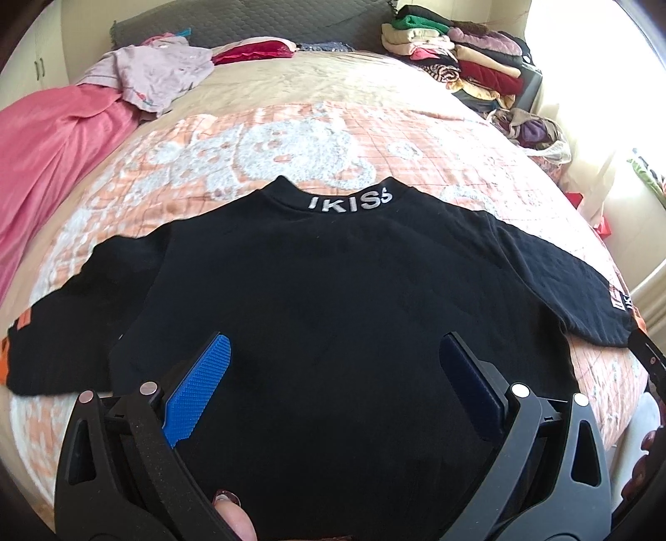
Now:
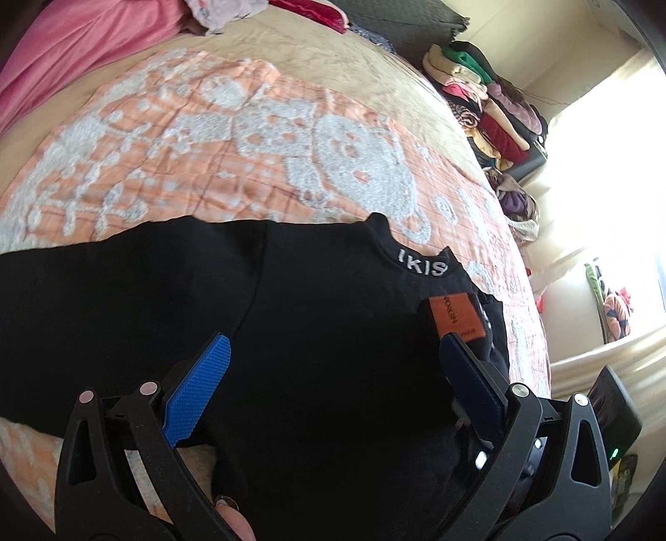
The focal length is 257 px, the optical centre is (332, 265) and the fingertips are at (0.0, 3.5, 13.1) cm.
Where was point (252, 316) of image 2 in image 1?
[153, 286]
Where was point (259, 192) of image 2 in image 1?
[179, 206]
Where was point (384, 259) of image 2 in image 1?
[289, 212]
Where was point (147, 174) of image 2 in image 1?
[111, 226]
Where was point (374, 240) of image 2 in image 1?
[273, 200]
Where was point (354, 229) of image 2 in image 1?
[249, 199]
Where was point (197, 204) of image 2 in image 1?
[138, 231]
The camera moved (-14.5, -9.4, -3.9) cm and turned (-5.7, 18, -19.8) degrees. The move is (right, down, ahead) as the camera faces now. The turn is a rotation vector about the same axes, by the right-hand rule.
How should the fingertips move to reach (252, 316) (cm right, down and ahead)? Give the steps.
In image 1: (153, 286)
Lens distortion: too large to triangulate
Estimated depth: about 16.4 cm
Right of the camera: about -5.4 cm
Down from the camera: about 3.4 cm
From the fingertips = (right, down, depth) - fingertips = (-5.4, 3.4, 16.4) - (0.0, 3.5, 13.1) = (-5.4, -0.1, 3.3) cm
Is that point where the fingertips would close? no
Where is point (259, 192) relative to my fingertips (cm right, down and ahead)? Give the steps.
In image 1: (179, 206)
Lens distortion: too large to triangulate
Estimated depth: about 22.8 cm
Right of the camera: about -6.8 cm
Down from the camera: about -6.9 cm
From the fingertips = (right, down, depth) - fingertips = (-6.8, -6.9, 22.8) - (0.0, 3.5, 13.1) = (-6.8, -10.4, 9.7) cm
Is that point where the fingertips would close? no
